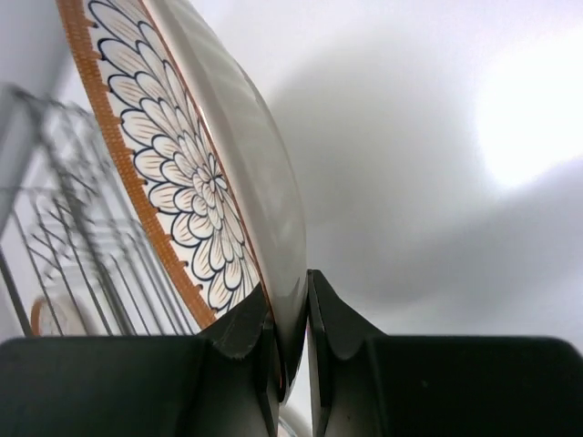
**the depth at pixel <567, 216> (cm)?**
The depth is 23.0 centimeters.

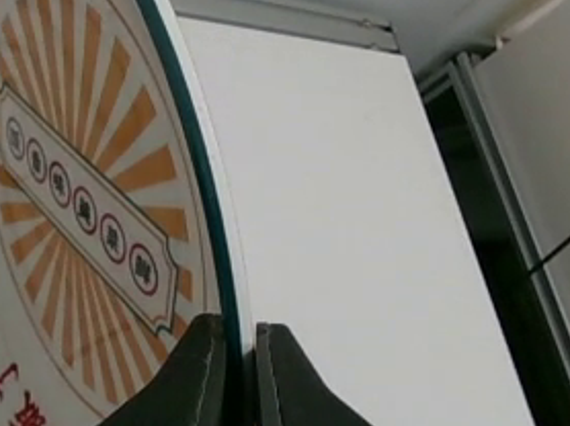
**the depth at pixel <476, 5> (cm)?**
The depth is 95.6 centimeters.

